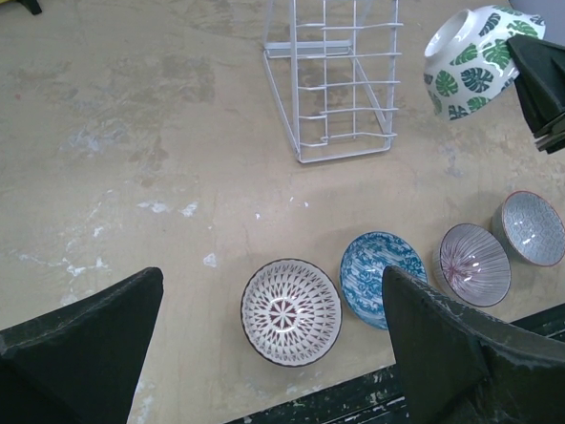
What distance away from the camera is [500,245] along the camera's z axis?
506 mm

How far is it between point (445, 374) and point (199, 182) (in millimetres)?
432

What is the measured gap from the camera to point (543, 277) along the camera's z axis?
58.1cm

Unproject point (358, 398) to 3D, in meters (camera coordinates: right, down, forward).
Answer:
(0.092, 0.227, 0.446)

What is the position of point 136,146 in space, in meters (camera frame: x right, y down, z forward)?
(-0.188, -0.084, 0.481)

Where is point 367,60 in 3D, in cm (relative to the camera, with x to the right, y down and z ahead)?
(14.9, -26.4, 64.1)

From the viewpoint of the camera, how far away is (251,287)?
1.338ft

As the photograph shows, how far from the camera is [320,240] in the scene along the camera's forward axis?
19.81 inches

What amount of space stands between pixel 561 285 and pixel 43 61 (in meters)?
0.836

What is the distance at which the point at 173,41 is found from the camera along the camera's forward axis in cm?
55.2

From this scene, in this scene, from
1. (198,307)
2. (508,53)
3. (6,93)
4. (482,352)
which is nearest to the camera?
(482,352)

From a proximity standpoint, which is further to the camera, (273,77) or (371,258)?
(273,77)

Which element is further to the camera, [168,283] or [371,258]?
[371,258]

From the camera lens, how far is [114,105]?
493mm

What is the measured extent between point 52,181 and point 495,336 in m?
0.486

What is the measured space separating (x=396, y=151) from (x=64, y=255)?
48.2 centimetres

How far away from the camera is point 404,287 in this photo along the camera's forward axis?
0.119 metres

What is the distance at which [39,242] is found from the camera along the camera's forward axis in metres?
0.416

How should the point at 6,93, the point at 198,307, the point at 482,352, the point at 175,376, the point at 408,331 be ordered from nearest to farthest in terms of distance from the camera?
the point at 482,352 → the point at 408,331 → the point at 175,376 → the point at 198,307 → the point at 6,93

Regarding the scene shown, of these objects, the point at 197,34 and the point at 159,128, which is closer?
the point at 159,128

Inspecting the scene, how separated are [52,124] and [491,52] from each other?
49.0 centimetres

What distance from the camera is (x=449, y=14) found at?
749mm

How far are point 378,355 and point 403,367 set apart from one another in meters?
0.383
